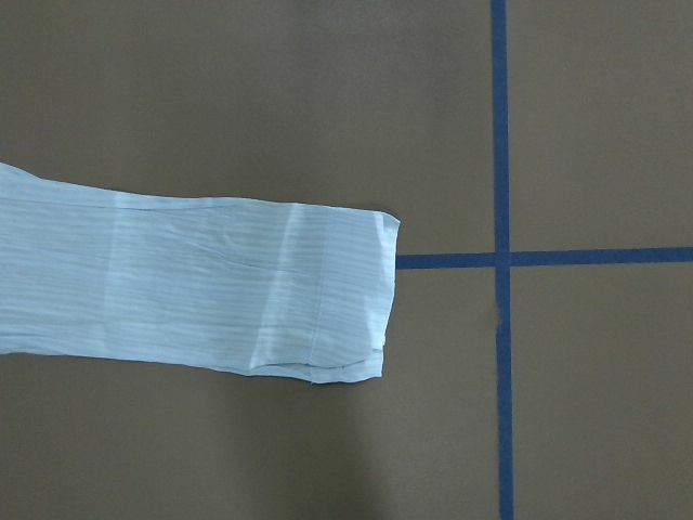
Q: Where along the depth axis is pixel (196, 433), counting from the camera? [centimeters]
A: I'd say 35.6 cm.
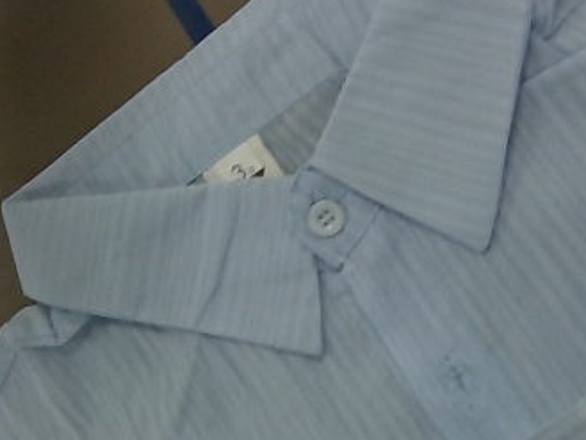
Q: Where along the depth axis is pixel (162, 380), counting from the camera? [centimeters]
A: I'd say 29.7 cm.
